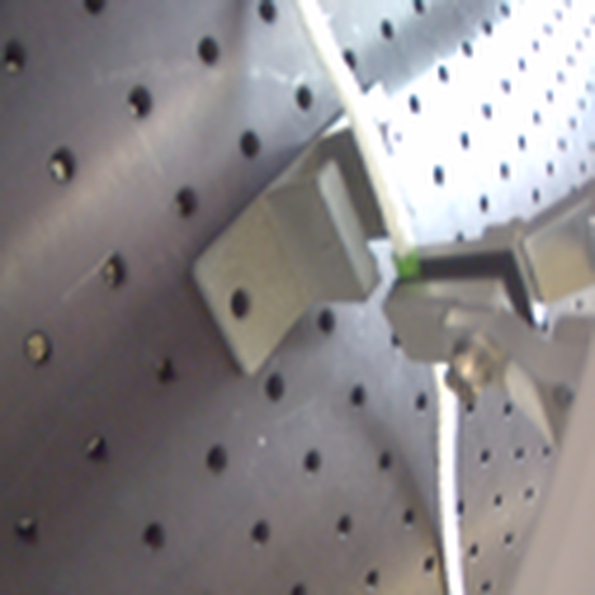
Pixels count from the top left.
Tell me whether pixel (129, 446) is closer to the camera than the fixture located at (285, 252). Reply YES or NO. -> YES
